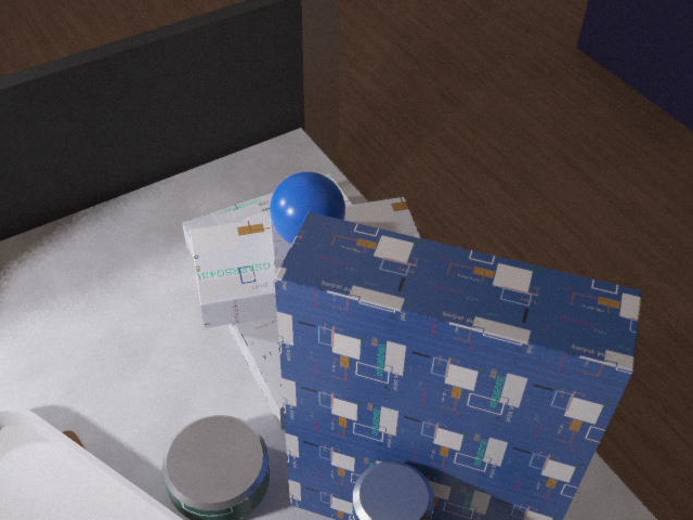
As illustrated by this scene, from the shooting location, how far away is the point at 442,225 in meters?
2.090

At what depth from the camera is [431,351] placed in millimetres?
477

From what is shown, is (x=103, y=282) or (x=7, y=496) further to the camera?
(x=103, y=282)

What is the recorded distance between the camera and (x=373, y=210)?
0.815 metres

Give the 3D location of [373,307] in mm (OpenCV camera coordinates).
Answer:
(15, 26, 465)

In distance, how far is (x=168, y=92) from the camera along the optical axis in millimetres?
881

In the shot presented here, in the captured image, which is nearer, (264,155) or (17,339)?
(17,339)

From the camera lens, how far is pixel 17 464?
698mm

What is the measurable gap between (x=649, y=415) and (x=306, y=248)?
143.9 centimetres

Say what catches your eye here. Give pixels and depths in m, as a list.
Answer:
- ball [303, 199]: 0.704 m
- can [217, 468]: 0.665 m
- box [444, 371]: 0.486 m

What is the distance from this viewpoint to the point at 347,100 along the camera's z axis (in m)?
2.424

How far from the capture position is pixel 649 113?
2.403 meters

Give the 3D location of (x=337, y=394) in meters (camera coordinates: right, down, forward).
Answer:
(-0.006, 0.086, 0.540)

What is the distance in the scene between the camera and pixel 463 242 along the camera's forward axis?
2.055m

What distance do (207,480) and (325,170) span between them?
413 millimetres

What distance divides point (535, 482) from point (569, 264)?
1.530 meters

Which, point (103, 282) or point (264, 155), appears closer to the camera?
point (103, 282)

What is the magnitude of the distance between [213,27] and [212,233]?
224 mm
